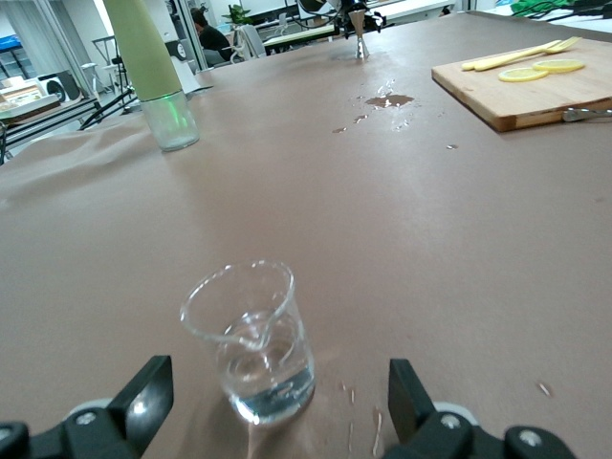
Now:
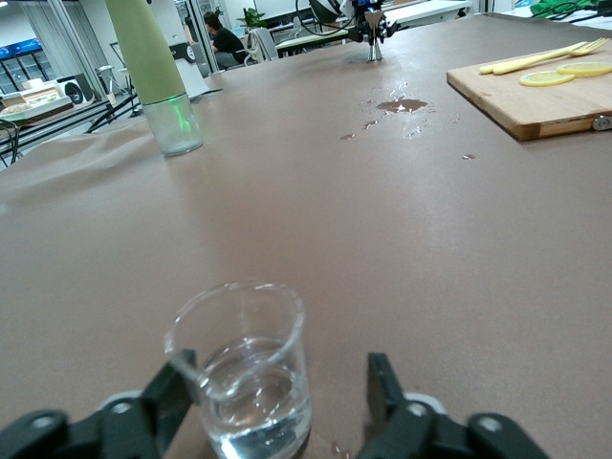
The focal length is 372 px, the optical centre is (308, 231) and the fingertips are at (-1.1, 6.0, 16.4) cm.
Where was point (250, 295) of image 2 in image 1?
[253, 274]
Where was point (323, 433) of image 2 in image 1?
[327, 390]
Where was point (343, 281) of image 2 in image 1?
[340, 258]
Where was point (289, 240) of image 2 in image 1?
[287, 225]
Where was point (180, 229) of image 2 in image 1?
[182, 219]
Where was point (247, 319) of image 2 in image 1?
[252, 296]
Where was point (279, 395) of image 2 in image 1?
[282, 355]
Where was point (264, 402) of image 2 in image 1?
[270, 363]
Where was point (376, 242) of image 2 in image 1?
[370, 222]
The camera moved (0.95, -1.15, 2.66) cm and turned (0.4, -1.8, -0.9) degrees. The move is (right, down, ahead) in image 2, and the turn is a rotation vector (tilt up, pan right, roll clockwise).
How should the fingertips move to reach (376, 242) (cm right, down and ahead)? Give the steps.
In image 1: (370, 222)
Lens distortion: small
Without the rotation = (370, 222) rotated by (-0.4, 1.8, 0.9) degrees = (382, 226)
Parallax in y = 226 − 242 = -16 px
Pixels from centre = 226 − 231 = -5 px
Depth = (focal length × move down − pixels from centre × move ahead) / parallax = (372 × (-1.15) − (-5) × 2.66) / (-16) = (-427.8 − (-13.3)) / (-16) = -414.5 / (-16) = 25.9 cm
Right of the camera = (x − centre x) × depth / focal length = (376 − 308) × 25.9 / 372 = 4.7 cm
Down from the camera = (y − centre y) × depth / focal length = (242 − 231) × 25.9 / 372 = 0.8 cm
Offset = (right, down, depth) − fingertips = (4.7, 0.8, 25.9) − (-1.1, 6.0, 16.4) = (5.8, -5.2, 9.5) cm
Would closing now pinch that exact spot? no
